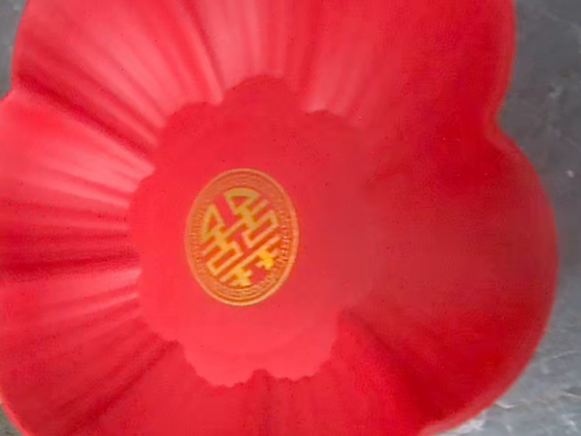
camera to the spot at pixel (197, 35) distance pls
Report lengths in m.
The camera is 0.237 m from the spot at pixel (197, 35).
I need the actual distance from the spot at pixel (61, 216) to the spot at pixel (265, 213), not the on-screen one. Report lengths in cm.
I get 10.8 cm.
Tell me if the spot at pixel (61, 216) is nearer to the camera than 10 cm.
No
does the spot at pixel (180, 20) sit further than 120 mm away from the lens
Yes
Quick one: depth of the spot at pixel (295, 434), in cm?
About 20.0 cm.
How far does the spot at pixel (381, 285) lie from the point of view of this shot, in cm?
20.3 cm, roughly.
